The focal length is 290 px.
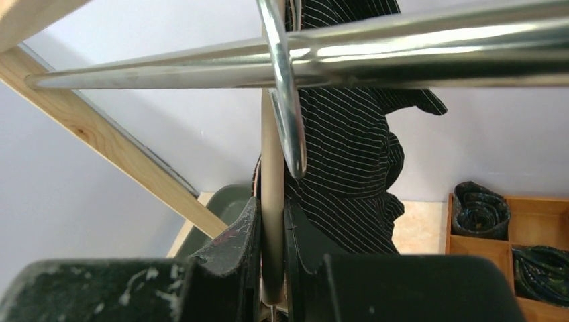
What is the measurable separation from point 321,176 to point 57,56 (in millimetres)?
727

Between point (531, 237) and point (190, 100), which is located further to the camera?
point (190, 100)

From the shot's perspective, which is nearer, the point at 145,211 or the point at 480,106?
the point at 480,106

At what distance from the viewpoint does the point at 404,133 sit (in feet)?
1.590

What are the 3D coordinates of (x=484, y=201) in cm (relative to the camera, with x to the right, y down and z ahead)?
(34.3, 6.6, 49.2)

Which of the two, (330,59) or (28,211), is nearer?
(330,59)

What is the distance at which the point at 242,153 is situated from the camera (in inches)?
28.21

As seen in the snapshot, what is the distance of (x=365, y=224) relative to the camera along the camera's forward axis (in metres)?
0.178

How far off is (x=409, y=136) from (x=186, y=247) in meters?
0.608

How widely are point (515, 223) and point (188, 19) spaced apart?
635 mm

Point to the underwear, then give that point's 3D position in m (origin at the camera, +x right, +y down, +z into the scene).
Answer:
[349, 168], at (0.038, 0.003, 0.167)

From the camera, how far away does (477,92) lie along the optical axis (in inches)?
15.14

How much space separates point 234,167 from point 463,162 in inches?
20.92

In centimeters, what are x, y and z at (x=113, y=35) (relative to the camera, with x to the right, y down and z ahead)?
(-31.3, -23.3, 52.3)

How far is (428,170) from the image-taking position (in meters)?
0.535

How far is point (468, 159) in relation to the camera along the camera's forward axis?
482mm

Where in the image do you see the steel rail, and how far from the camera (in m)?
(416, 56), 0.069 m

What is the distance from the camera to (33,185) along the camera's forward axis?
63.2cm

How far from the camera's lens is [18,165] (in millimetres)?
611
